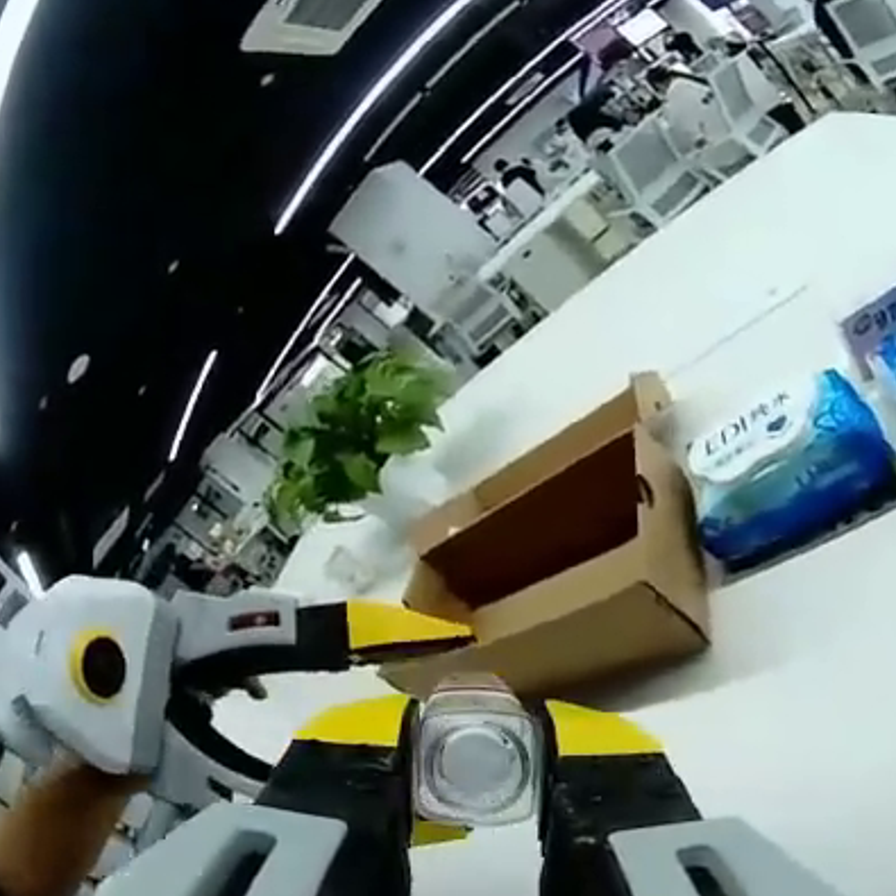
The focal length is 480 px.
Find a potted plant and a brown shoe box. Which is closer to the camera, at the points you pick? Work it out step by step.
Potted plant: pixel (339, 441), depth ≈ 76.0 cm
Brown shoe box: pixel (556, 552), depth ≈ 45.9 cm
Compare the depths: 45.9 < 76.0
Answer: brown shoe box
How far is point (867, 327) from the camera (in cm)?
25.9
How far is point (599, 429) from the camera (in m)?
0.536
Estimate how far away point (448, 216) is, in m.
4.962
